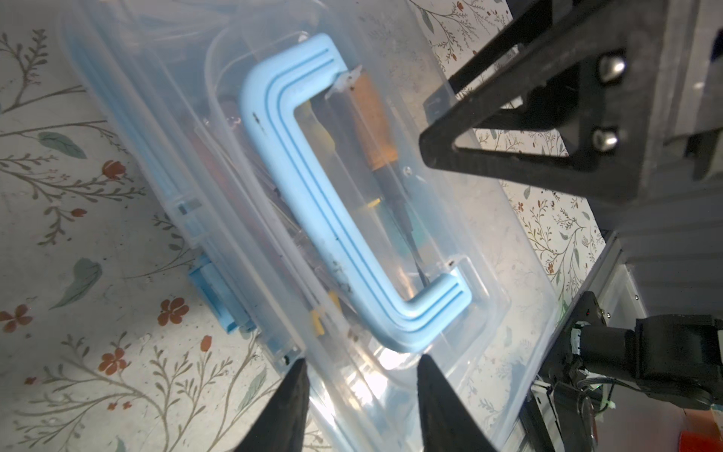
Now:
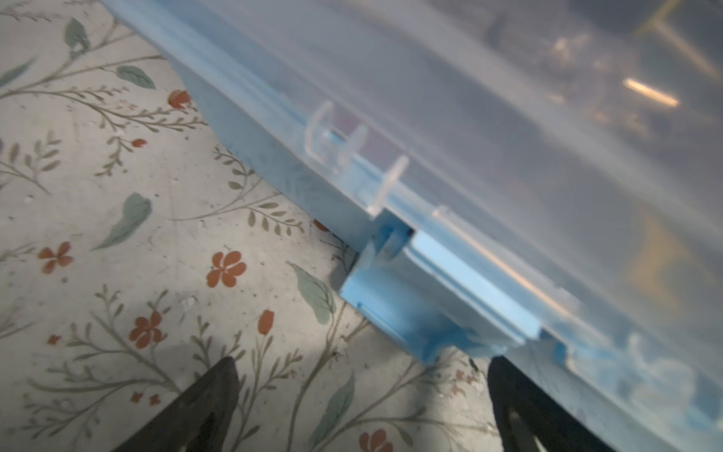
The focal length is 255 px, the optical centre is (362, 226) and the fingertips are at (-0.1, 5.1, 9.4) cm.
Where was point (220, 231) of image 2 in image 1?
[165, 283]
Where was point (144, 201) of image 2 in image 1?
[93, 265]
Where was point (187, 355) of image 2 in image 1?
[148, 373]
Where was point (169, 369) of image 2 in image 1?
[135, 384]
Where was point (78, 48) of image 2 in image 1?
out of view
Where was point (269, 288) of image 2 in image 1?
[207, 321]
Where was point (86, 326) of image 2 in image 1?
[58, 367]
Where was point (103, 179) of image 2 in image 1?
[48, 247]
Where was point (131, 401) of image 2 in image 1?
[109, 409]
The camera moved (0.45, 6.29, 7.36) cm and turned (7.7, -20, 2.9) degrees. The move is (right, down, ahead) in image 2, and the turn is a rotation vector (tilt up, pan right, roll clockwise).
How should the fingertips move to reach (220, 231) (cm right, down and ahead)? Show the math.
Match in image 1: (165, 283)
Lens distortion: small
Without the rotation = (165, 283) rotated by (-7.7, 20, -2.9) degrees = (280, 314)
Disparity in y = 314 − 231 = 83 px
Pixels from centre = 314 − 226 = 88 px
Depth = (focal length × move down − pixels from centre × move ahead) ÷ disparity = (255 × 6.29 − 88 × 7.36) ÷ 83 = (1603.95 − 647.68) ÷ 83 = 956.27 ÷ 83 = 11.5 cm
Right of the camera = (x − centre x) × depth ÷ focal length = (220 − 362) × 11.5 ÷ 255 = -6.4 cm
Down from the camera = (y − centre y) × depth ÷ focal length = (231 − 226) × 11.5 ÷ 255 = 0.2 cm
From the fingertips = (right, down, depth) − fingertips = (-6.4, 0.2, 11.5) − (-0.1, 5.1, 9.4) = (-6.3, -4.9, 2.1) cm
Between the fingers? no
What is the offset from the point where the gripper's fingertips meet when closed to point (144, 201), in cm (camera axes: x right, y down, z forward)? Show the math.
Match in image 1: (93, 265)
Lens distortion: small
Without the rotation = (93, 265) rotated by (-7.7, 20, -2.9) degrees = (233, 297)
Disparity in y = 297 − 201 = 96 px
Pixels from centre = 297 − 226 = 71 px
Depth = (focal length × move down − pixels from centre × move ahead) ÷ disparity = (255 × 6.29 − 71 × 7.36) ÷ 96 = (1603.95 − 522.56) ÷ 96 = 1081.39 ÷ 96 = 11.3 cm
Right of the camera = (x − centre x) × depth ÷ focal length = (144 − 362) × 11.3 ÷ 255 = -9.7 cm
Down from the camera = (y − centre y) × depth ÷ focal length = (201 − 226) × 11.3 ÷ 255 = -1.1 cm
From the fingertips = (right, down, depth) − fingertips = (-9.7, -1.1, 11.3) − (-0.1, 5.1, 9.4) = (-9.6, -6.2, 1.9) cm
Between the fingers? no
